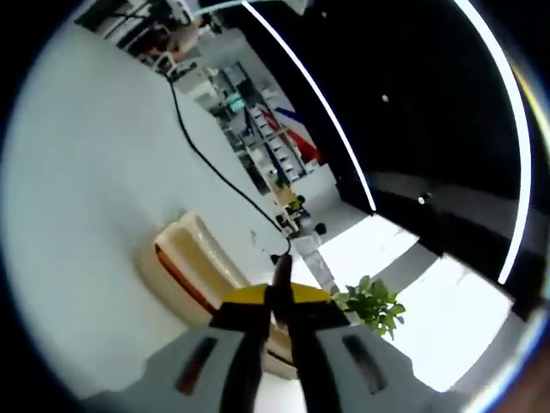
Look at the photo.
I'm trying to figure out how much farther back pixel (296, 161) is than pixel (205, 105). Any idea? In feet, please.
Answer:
6.2 ft
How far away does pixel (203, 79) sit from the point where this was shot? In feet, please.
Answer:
7.3 ft
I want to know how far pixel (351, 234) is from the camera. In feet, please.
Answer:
13.1 ft
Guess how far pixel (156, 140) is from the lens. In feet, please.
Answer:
0.6 ft
